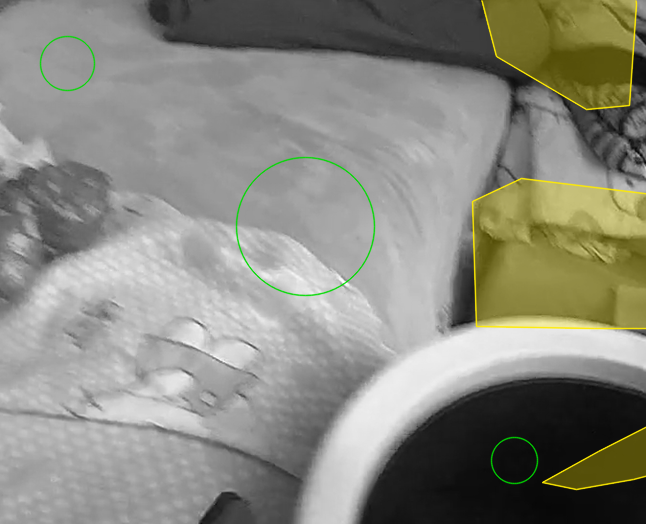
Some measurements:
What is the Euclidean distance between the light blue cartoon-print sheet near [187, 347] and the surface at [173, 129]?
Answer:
Going straight from the light blue cartoon-print sheet near [187, 347] to the surface at [173, 129] covers 27.5 centimetres.
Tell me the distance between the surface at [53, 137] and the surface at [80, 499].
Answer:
The 3D distance between the surface at [53, 137] and the surface at [80, 499] comes to 35.1 centimetres.
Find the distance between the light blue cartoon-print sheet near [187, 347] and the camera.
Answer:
The distance between the lens and the light blue cartoon-print sheet near [187, 347] is 25.8 centimetres.
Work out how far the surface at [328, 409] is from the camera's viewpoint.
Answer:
The surface at [328, 409] appears at a camera distance of 26.1 centimetres.
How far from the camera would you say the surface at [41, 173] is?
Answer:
Seen from the camera, the surface at [41, 173] lies at a depth of 27.2 centimetres.
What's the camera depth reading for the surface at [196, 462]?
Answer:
The surface at [196, 462] sits 21.9 centimetres from the camera.
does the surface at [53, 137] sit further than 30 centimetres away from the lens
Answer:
yes
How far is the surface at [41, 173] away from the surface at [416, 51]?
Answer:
The surface at [41, 173] and the surface at [416, 51] sit about 54.8 centimetres from each other.
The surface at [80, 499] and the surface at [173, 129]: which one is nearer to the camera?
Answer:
Comparing the surface at [80, 499] with the surface at [173, 129], the nearer to the camera is the surface at [80, 499].
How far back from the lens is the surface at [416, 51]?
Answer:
The surface at [416, 51] has a depth from the camera of 70.7 centimetres.
